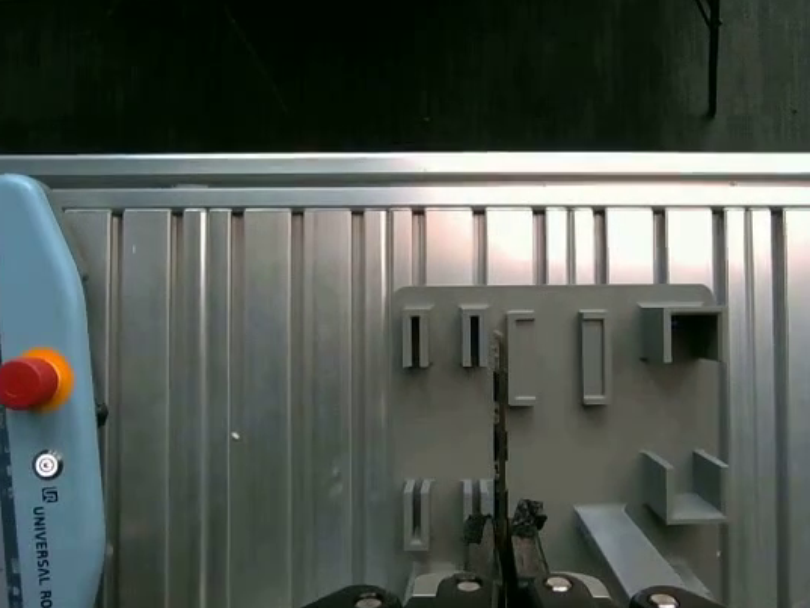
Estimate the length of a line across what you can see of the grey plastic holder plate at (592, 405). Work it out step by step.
True size ≈ 20.8 cm
Edges: (393, 433), (716, 438)
Size in the image = √((716 − 393)² + (438 − 433)²) = 323 px
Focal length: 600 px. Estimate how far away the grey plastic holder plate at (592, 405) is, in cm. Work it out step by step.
Distance = focal length × true size ÷ size in the image = 600 × 20.8 ÷ 323 = 38.6 cm
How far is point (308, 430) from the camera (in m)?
0.386
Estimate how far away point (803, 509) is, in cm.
38.7
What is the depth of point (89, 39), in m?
1.208
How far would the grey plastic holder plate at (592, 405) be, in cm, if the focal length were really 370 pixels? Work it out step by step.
Distance = focal length × true size ÷ size in the image = 370 × 20.8 ÷ 323 = 23.8 cm
